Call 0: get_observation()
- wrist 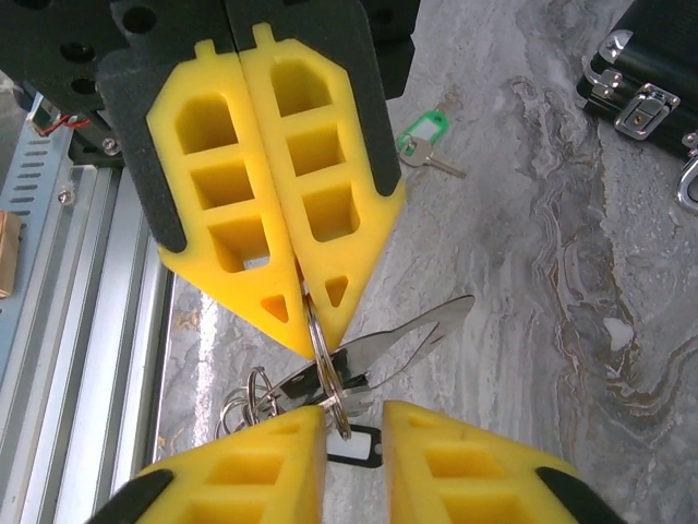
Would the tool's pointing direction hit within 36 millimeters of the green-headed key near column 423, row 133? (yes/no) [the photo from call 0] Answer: No.
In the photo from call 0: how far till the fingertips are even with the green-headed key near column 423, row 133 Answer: 279 millimeters.
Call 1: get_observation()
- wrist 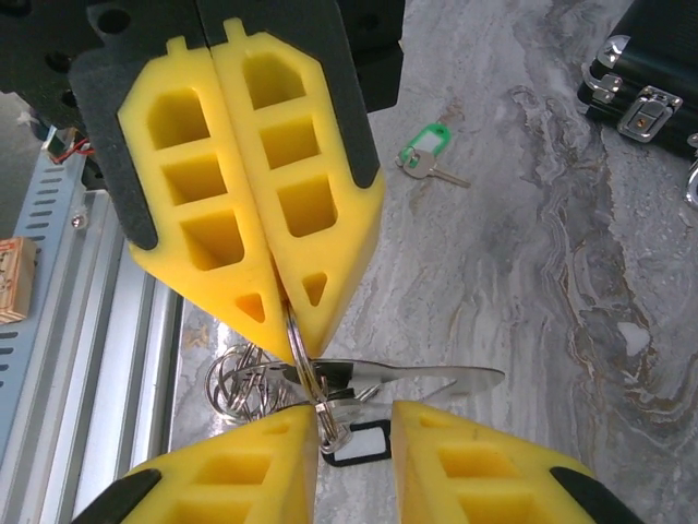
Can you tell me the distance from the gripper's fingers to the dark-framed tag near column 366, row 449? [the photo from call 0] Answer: 168 millimeters.
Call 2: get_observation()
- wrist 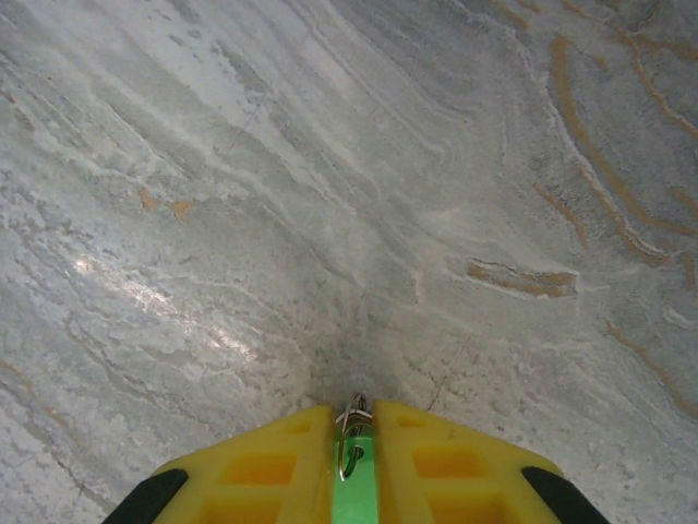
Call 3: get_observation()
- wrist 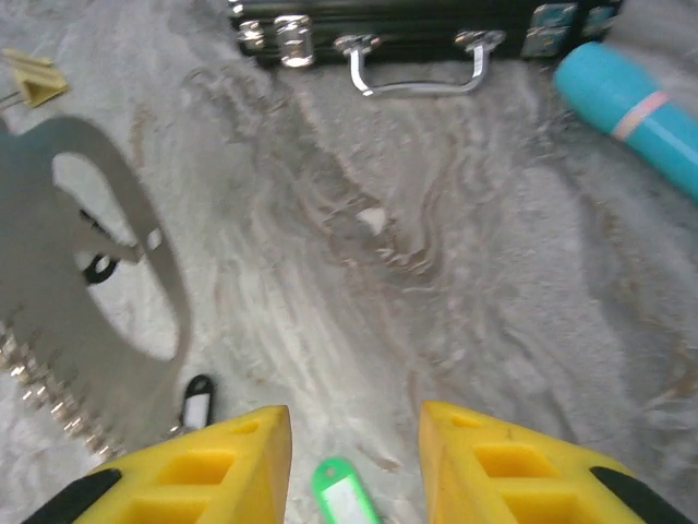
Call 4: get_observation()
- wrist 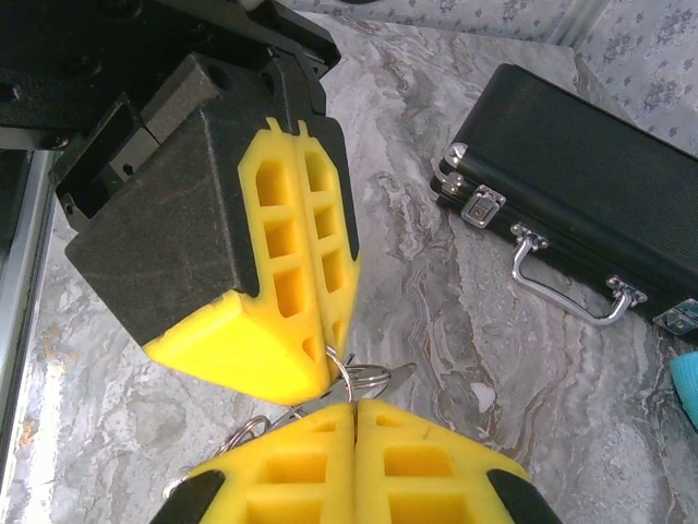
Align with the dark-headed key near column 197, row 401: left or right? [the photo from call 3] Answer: Left.
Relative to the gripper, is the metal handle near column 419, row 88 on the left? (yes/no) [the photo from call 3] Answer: No.
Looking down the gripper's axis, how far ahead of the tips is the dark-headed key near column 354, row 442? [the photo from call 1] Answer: 110 millimeters.
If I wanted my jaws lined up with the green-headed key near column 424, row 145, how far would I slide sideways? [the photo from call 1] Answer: Right 60 millimeters.
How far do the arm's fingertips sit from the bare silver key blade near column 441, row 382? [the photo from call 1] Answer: 179 millimeters.
